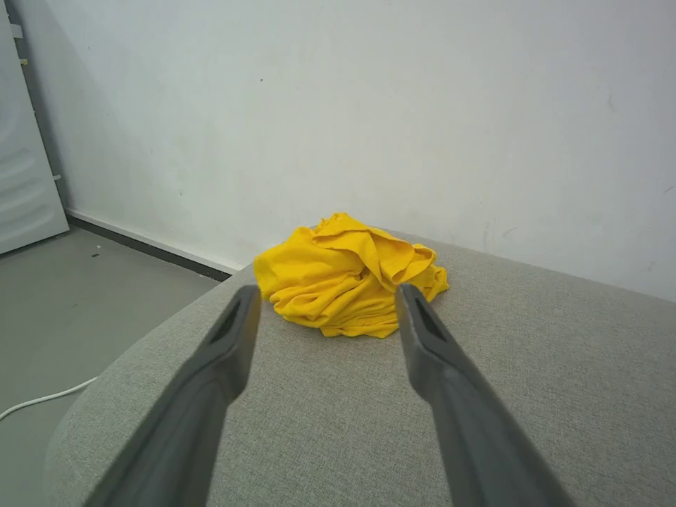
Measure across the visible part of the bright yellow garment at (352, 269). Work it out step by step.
Physical size ≈ 11.1 cm
Edge pixels: (325, 335), (370, 227)
Size in pixels = √((370 − 325)² + (335 − 227)²) = 117 px
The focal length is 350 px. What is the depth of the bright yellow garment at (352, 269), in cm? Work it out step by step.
Distance = focal length × physical size / size in pixels = 350 × 11.1 / 117 = 33.2 cm
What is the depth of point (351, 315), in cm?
32.0
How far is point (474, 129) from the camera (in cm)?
60.2
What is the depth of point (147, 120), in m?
0.97
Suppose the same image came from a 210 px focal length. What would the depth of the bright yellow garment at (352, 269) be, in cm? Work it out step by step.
Distance = focal length × physical size / size in pixels = 210 × 11.1 / 117 = 19.9 cm
